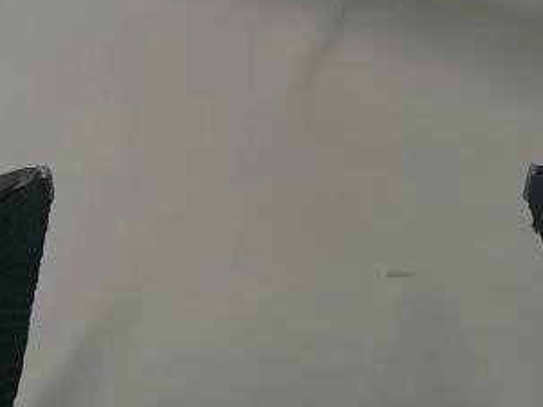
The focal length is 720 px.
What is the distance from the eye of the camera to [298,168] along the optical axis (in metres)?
0.24

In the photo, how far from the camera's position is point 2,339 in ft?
0.27

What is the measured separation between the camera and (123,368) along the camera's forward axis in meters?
0.18

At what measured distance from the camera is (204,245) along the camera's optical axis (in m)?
0.21

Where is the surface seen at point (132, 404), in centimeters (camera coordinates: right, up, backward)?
(-3.4, -4.8, -17.5)

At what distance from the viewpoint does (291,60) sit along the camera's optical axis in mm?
292

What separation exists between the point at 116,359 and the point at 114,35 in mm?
165

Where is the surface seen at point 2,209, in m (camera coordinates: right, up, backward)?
(-0.032, -0.001, -0.083)

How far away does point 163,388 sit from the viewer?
0.588 ft

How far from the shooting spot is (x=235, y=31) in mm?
307

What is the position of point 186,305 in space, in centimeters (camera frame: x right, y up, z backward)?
(-2.3, -2.8, -19.9)

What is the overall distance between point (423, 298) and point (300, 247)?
0.04 meters

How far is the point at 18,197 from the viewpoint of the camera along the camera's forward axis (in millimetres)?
89

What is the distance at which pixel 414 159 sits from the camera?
250 mm

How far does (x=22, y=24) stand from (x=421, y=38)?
0.18 m
